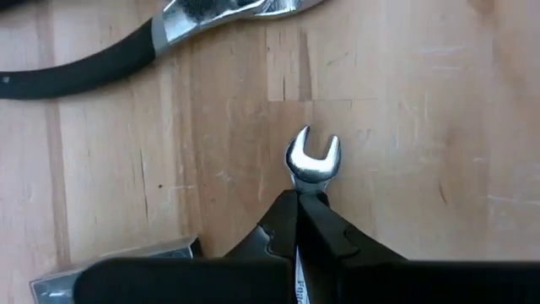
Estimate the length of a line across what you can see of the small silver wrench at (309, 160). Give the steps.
Actual size ≈ 2.2 cm
Endpoints: (286, 152), (337, 170)
Size in the image = sqrt((337 - 286)^2 + (170 - 152)^2) = 54 px
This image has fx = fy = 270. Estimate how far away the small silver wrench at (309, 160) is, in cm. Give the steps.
Depth = focal length * actual size / size in the image = 270 * 2.2 / 54 = 11.0 cm
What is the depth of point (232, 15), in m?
0.102
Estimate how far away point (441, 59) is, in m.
0.108
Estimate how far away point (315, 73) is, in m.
0.110
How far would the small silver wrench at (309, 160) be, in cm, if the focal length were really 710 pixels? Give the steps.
Depth = focal length * actual size / size in the image = 710 * 2.2 / 54 = 28.9 cm
